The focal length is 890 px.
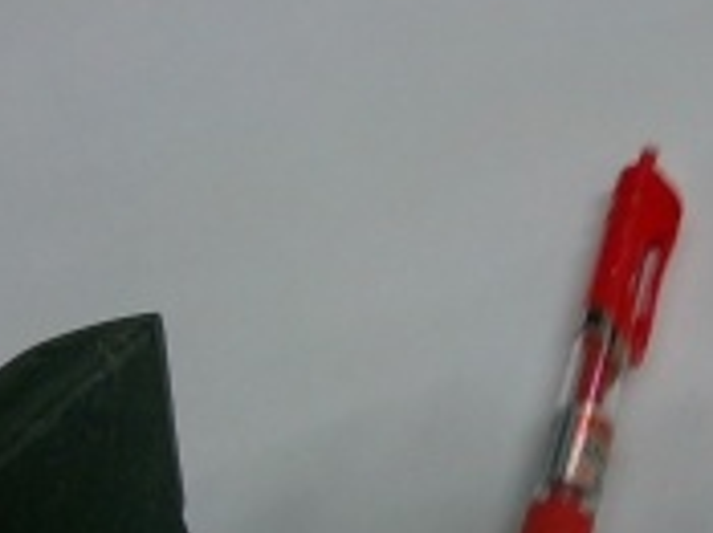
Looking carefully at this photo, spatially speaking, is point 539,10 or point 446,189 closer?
point 446,189

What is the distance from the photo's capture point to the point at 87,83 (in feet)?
0.850

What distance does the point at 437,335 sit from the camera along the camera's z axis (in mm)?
186

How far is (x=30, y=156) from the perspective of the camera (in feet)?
0.792

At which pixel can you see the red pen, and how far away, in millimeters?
[584,441], 154 millimeters

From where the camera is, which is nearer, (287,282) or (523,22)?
(287,282)

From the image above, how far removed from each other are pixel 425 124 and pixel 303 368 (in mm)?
78

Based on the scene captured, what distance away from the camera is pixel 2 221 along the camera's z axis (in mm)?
227

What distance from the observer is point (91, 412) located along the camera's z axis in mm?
80

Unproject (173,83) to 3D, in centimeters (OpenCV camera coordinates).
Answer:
(-4.7, -4.9, 25.5)

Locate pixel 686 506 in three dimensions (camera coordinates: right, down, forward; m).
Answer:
(0.060, 0.044, 0.151)

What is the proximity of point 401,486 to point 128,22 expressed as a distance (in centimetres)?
17.4

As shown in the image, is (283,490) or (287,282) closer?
(283,490)

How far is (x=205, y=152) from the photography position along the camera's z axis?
0.767ft

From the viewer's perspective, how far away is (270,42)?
0.262 m

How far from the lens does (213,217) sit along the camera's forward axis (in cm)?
21.8

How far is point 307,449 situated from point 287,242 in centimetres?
5.5
